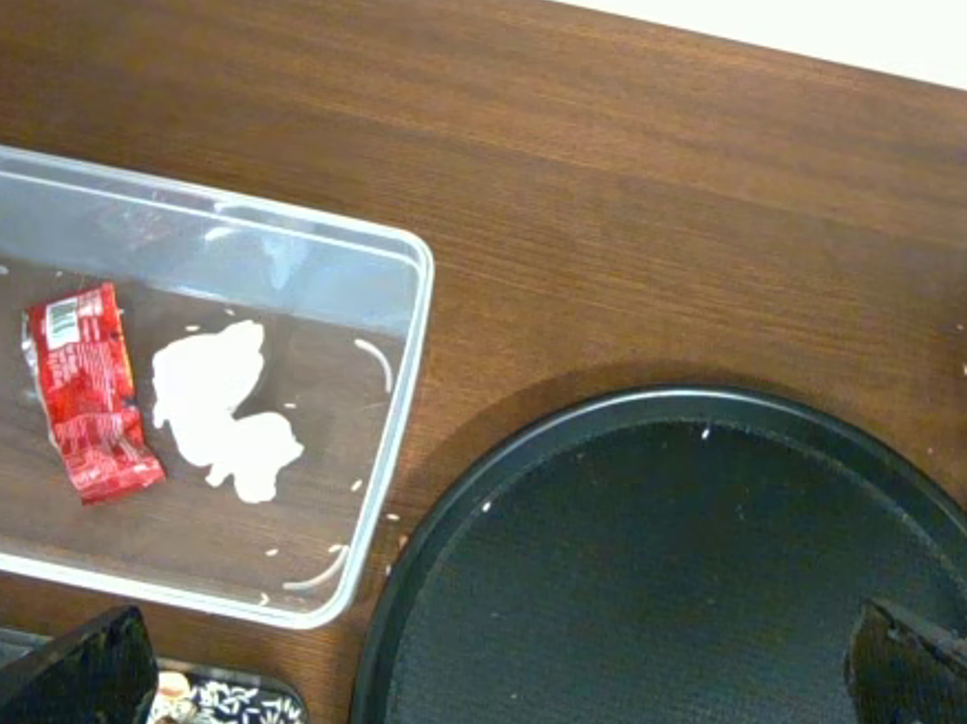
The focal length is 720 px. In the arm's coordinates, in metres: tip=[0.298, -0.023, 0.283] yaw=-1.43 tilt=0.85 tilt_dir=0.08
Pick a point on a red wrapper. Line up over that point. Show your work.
Red wrapper: at (76, 352)
Spot straight below the gripper: (461, 674)
Gap right in the picture ≈ -0.218 m
Gap up in the picture ≈ 0.161 m
Picture right, in the arm's axes = (cos(yaw), sin(yaw)) = (cos(-1.43), sin(-1.43)) = (0.140, -0.990)
Picture up, in the arm's axes = (-sin(yaw), cos(yaw)) = (0.990, 0.140)
Move = gap right · picture right + gap up · picture up = -0.218 · (0.140, -0.990) + 0.161 · (0.990, 0.140) = (0.129, 0.238) m
New position = tip + move = (0.298, -0.023) + (0.129, 0.238) = (0.427, 0.215) m
Distance to move = √(0.129² + 0.238²) = 0.271 m
Lined up before moving (within 0.02 m)? 0.271 ≥ 0.02, so no
